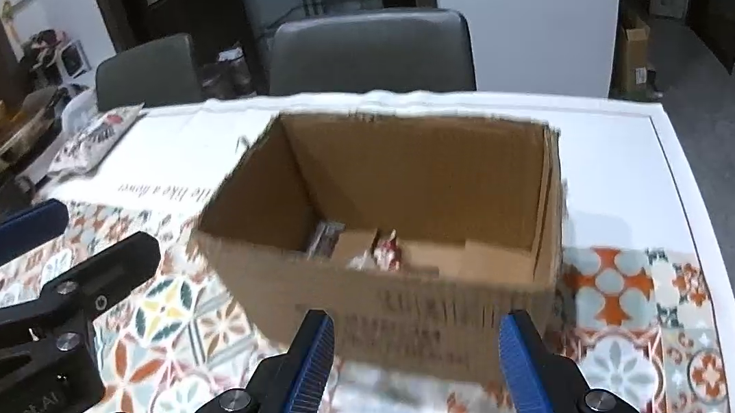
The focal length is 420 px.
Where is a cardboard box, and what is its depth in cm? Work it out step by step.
Location: (469, 193)
Edge pixels: (367, 362), (390, 115)
Span in the image = √((390 − 367)² + (362 − 115)²) = 248 px
Real span ≈ 19.1 cm
Distance from the camera = focal length × real span ÷ span in the image = 420 × 19.1 ÷ 248 = 32.3 cm
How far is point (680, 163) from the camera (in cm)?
46.3
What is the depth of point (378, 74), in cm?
67.9
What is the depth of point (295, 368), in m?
0.085
